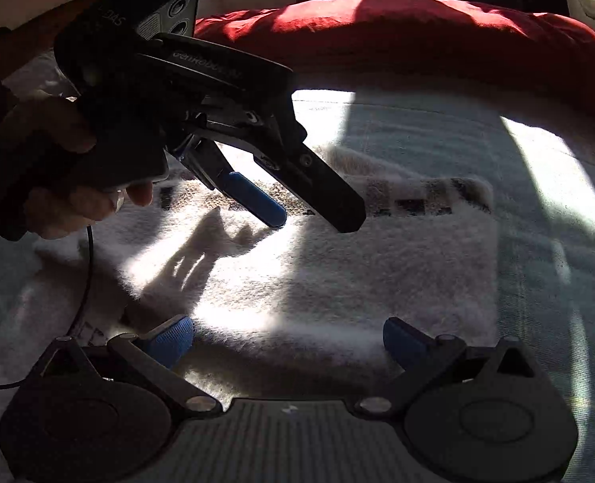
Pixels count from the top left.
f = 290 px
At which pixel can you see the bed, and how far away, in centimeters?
(x=538, y=184), 25.1 centimetres
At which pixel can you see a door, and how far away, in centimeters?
I don't see the door anywhere in the frame.
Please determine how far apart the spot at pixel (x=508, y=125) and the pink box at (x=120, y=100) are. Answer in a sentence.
I don't see any pink box in this image.
